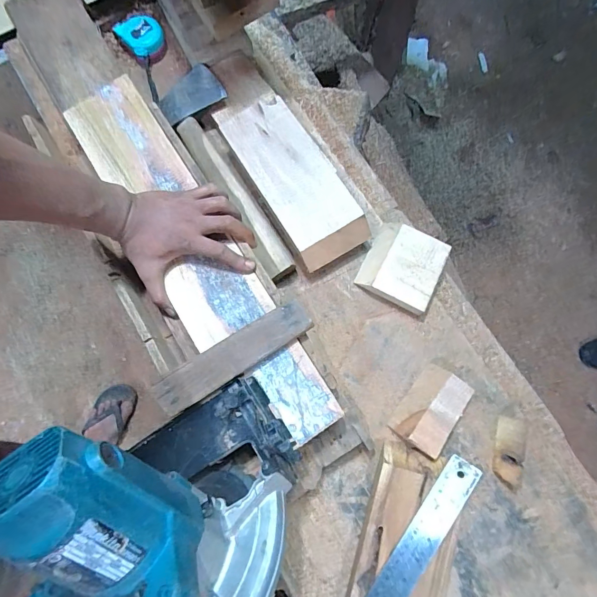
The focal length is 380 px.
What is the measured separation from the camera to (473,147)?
1.577 metres

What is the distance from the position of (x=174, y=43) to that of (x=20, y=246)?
37.03 inches

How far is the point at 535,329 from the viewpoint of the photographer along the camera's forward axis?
4.604 feet

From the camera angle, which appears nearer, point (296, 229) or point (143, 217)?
point (143, 217)

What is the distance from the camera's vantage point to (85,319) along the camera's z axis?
118.2 cm

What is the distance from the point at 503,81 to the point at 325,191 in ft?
5.224

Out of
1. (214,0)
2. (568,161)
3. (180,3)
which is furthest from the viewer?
(568,161)

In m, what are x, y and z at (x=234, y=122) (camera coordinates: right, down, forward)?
(-0.097, -0.266, 0.571)

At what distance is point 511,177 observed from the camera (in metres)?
1.534

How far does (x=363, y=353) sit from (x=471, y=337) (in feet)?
0.519

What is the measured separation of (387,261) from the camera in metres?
0.533

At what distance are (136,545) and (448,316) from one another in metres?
0.456

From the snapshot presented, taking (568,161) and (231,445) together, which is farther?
(568,161)

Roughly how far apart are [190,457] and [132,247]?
9.75 inches

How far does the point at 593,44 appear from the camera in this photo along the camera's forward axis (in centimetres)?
165.2

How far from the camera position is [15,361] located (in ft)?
3.849

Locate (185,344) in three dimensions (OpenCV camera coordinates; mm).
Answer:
(-141, 58, 472)

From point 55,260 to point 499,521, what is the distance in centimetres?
136.6

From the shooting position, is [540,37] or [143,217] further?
[540,37]

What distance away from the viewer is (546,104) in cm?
161.2

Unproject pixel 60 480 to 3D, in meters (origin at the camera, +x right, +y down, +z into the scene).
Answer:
(-0.150, 0.115, 0.238)

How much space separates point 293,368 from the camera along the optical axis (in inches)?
17.13

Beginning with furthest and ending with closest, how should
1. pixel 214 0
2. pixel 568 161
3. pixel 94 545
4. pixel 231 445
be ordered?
pixel 568 161 > pixel 214 0 > pixel 231 445 > pixel 94 545
